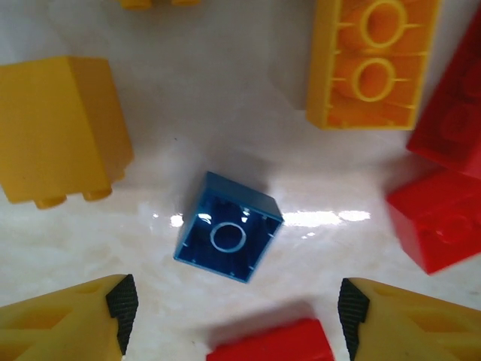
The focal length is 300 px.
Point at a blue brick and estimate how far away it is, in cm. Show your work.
Location: (228, 237)
Edge pixels: (212, 271), (248, 187)
Size in the image = √((248 − 212)² + (271 − 187)²) = 91 px
True size ≈ 3.5 cm
Depth = focal length × true size ÷ size in the image = 300 × 3.5 ÷ 91 = 11.5 cm
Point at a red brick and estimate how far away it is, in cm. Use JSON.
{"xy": [273, 345], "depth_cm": 14.8}
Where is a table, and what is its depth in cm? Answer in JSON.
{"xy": [225, 105], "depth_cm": 11.4}
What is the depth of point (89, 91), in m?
0.09
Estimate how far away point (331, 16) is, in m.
0.09
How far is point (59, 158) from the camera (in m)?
0.09
